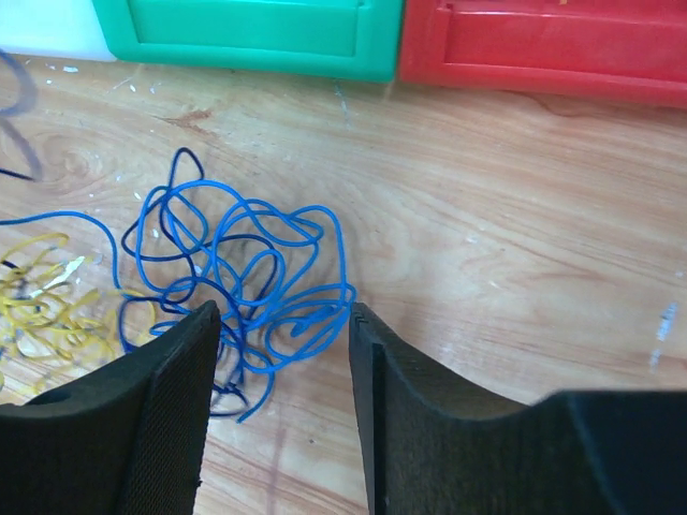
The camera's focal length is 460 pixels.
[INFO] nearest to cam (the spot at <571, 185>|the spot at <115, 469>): the spot at <115, 469>
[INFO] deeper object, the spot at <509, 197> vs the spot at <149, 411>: the spot at <509, 197>
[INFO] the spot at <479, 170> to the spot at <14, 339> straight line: 23.1 cm
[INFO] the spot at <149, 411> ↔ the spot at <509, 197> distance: 16.3 cm
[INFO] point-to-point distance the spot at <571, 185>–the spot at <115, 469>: 18.9 cm
